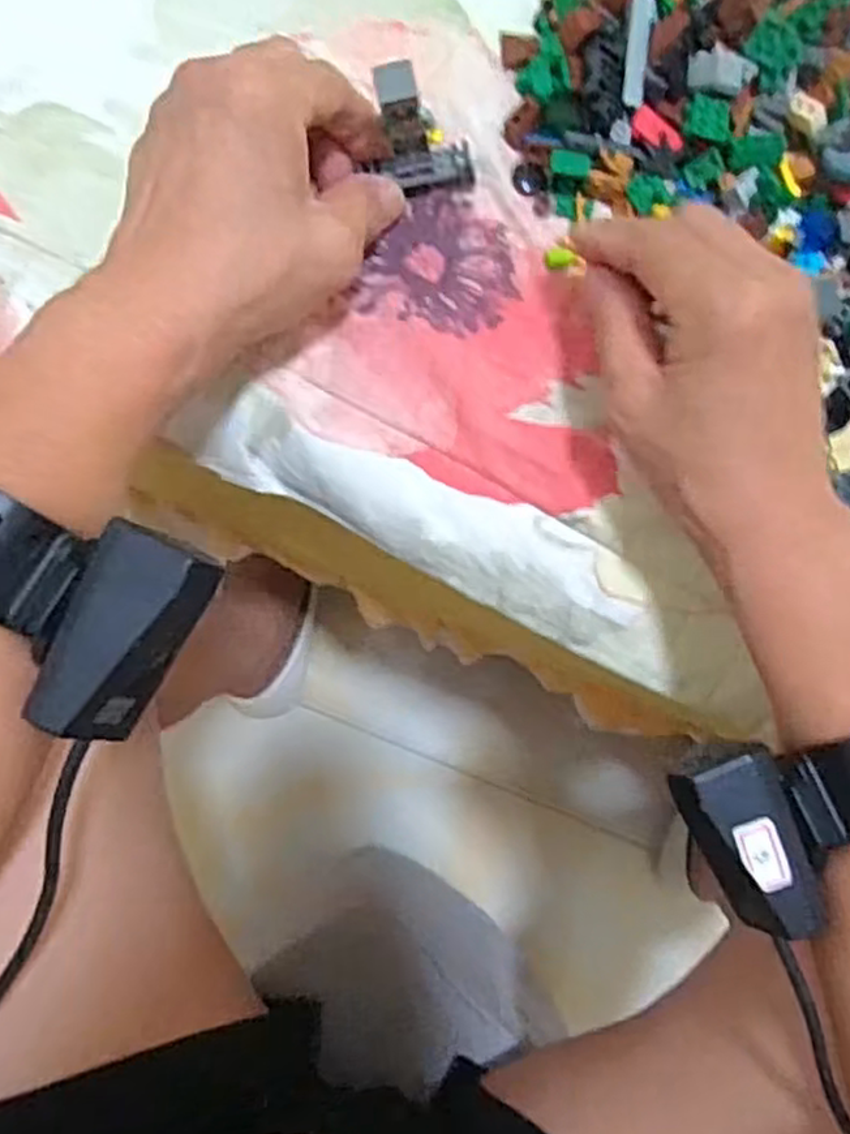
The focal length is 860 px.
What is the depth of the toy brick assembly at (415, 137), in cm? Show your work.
Opposite edges: (409, 61), (409, 198)
Real size ≈ 5.3 cm
Size in the image = 198 - 61 = 137 px
Distance = focal length · real size / size in the image = 860 · 5.3 / 137 = 33.3 cm
